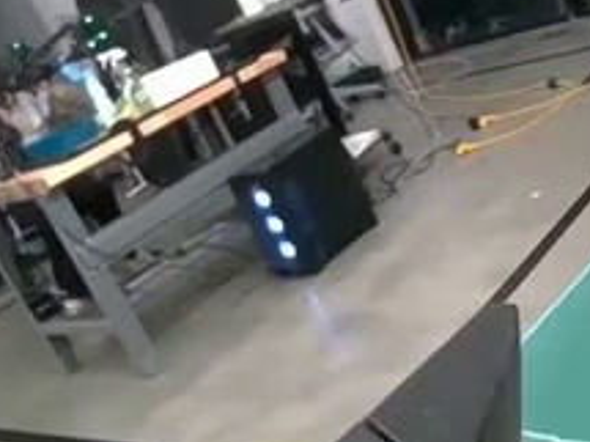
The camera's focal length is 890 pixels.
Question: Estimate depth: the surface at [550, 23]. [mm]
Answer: ~5250 millimetres

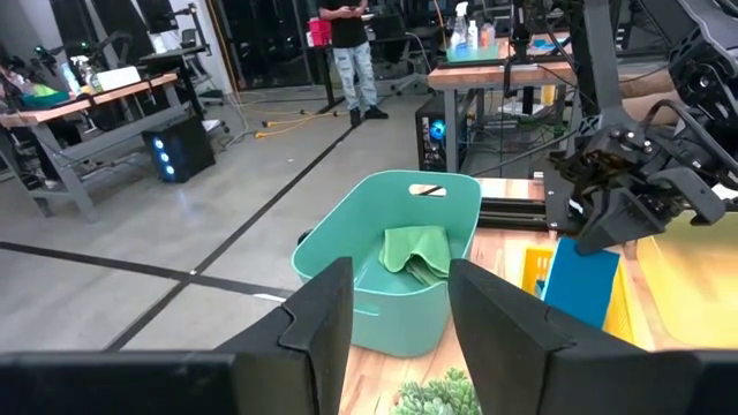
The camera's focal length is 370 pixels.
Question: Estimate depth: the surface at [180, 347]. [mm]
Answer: ~1662 millimetres

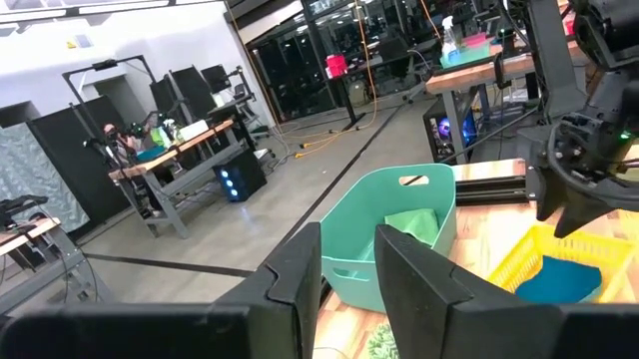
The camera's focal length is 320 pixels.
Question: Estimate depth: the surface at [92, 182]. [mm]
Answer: ~4469 millimetres

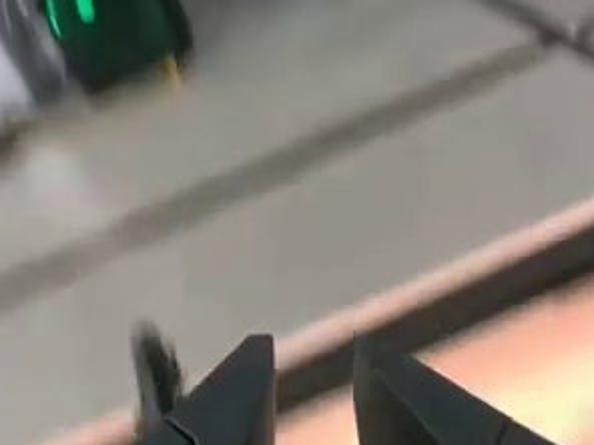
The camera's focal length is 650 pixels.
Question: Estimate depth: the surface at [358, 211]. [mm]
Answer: ~1757 millimetres

